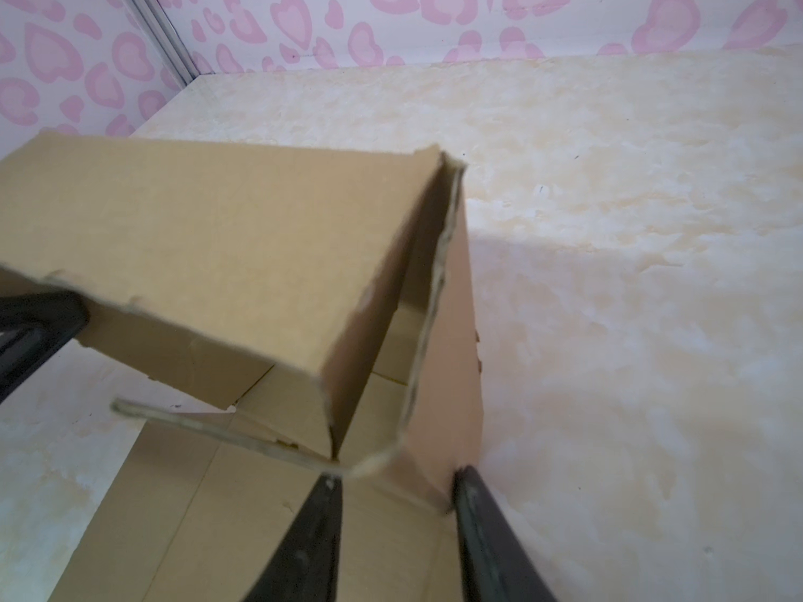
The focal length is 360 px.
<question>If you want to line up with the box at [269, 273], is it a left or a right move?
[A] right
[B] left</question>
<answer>B</answer>
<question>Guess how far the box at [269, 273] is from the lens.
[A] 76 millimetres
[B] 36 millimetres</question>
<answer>A</answer>
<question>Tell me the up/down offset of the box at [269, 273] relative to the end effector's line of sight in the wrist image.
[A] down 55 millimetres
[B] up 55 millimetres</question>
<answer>B</answer>
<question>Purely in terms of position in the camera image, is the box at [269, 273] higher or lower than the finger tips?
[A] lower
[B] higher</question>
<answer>B</answer>
